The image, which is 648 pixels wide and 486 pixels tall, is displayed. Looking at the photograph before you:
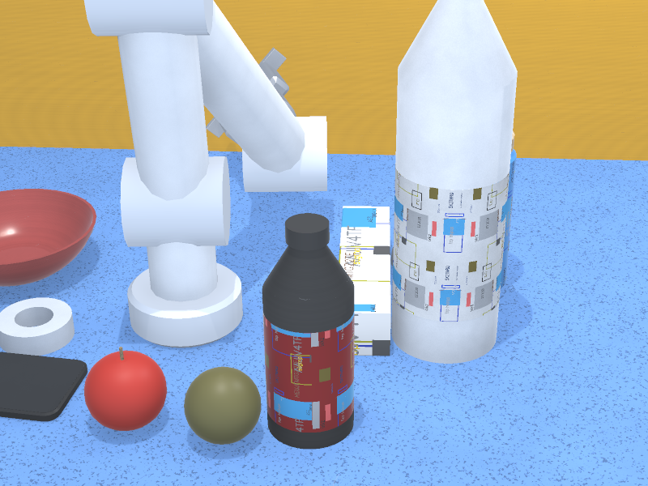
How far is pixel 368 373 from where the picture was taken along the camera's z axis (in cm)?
85.8

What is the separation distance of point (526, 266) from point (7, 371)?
47.4 centimetres

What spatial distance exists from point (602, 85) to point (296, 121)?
512 millimetres

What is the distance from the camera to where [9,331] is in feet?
2.896

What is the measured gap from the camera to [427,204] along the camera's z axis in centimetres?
80.9

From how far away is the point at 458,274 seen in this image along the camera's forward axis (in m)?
0.831

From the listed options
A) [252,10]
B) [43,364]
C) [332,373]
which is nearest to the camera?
[332,373]

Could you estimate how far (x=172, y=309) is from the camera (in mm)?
880

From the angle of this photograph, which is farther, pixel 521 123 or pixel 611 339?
pixel 521 123

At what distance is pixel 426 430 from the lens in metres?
0.794

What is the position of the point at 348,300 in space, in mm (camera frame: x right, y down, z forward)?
(17, 40, 736)

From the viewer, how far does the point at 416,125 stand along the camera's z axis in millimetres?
787

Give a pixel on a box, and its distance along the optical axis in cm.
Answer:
(368, 275), 91.2 cm

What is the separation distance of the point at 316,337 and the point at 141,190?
206mm

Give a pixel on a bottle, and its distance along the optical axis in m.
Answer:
[309, 339], 0.732 m

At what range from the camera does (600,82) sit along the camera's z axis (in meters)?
1.341

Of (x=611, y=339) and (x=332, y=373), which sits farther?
(x=611, y=339)

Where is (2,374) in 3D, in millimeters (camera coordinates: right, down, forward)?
(-253, 104, 848)

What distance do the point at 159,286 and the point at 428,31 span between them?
307 millimetres
